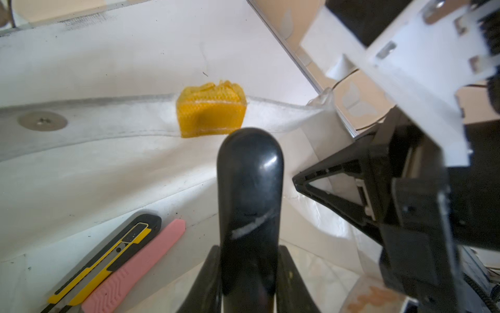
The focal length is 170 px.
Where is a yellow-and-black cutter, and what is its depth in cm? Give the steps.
Pixel: (141, 230)
Endpoints: (93, 257), (109, 274)
Apparent size = sqrt((109 - 93)**2 + (274 - 257)**2) = 23 px
Actual size ~ 3.1 cm
Distance = focal length * actual size / apparent size = 170 * 3.1 / 23 = 22.9 cm
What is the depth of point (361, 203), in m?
0.126
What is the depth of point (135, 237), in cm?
24.7
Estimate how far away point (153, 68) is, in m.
0.334
